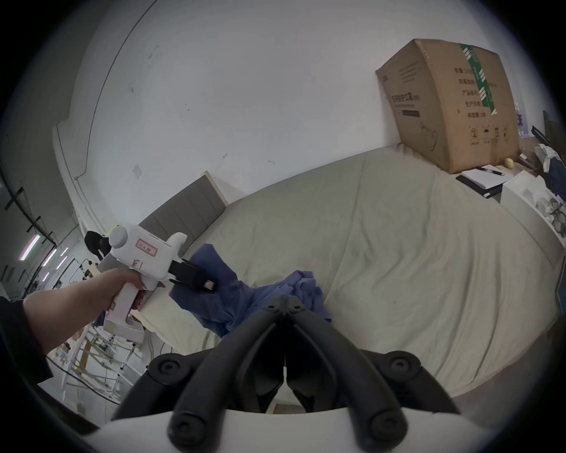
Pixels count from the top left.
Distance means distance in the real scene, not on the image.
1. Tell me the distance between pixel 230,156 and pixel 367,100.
110.7 centimeters
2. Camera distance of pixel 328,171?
94.4 centimeters
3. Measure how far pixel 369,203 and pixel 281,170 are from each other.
86.9 centimeters
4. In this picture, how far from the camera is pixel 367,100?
77.9 centimeters
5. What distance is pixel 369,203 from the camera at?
50.4 centimeters
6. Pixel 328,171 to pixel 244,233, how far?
59.8 centimeters
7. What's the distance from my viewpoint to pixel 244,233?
78.9 centimeters
